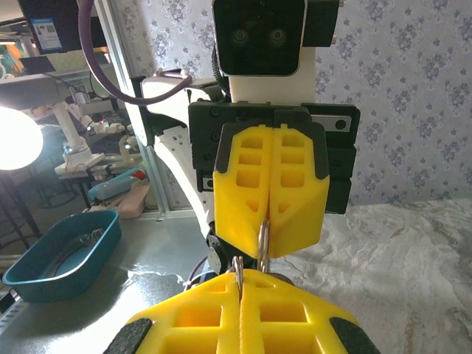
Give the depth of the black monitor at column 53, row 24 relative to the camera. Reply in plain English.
The black monitor at column 53, row 24 appears at a camera distance of 68.4 centimeters.
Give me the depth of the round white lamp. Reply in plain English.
Seen from the camera, the round white lamp lies at a depth of 63.2 centimeters.
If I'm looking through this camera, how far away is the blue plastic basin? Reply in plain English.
From the viewpoint of this photo, the blue plastic basin is 64.5 centimeters away.
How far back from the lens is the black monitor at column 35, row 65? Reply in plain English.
The black monitor at column 35, row 65 has a depth from the camera of 332.5 centimeters.
